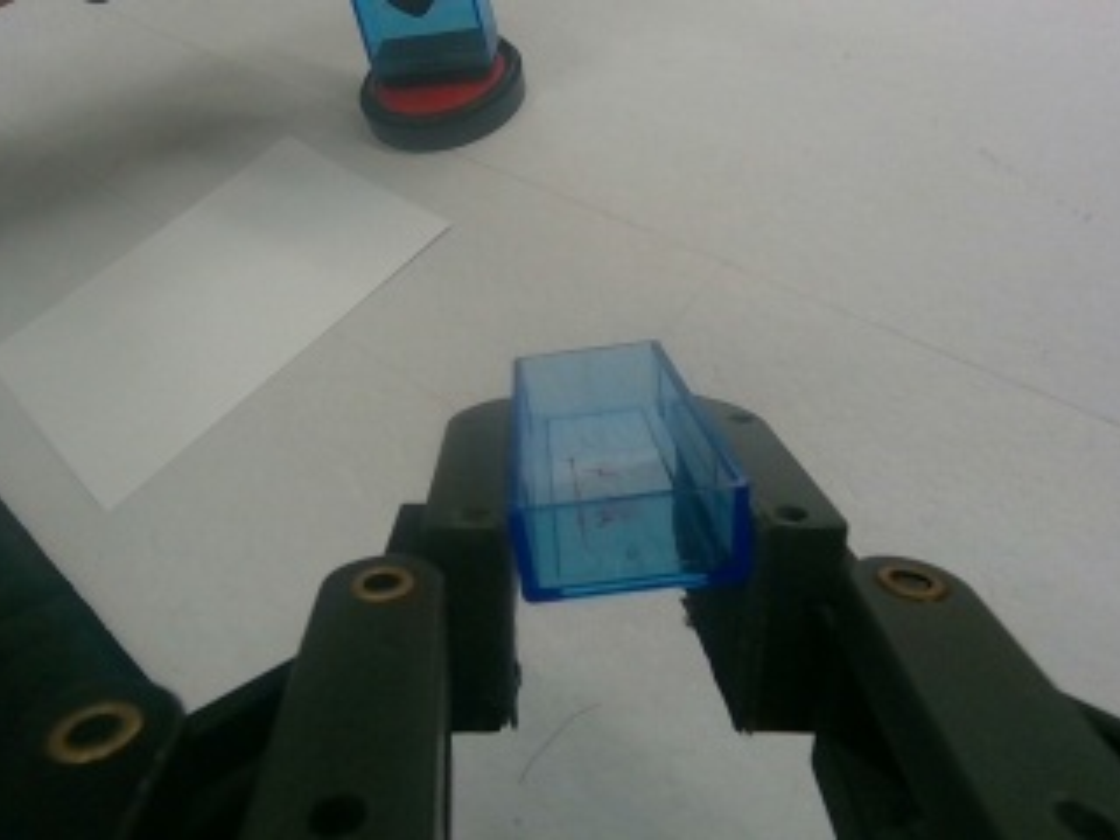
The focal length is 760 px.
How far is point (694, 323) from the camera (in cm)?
23.1
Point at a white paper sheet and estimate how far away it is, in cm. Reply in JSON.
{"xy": [159, 344], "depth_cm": 26.7}
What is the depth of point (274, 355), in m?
0.26
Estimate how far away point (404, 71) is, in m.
0.30
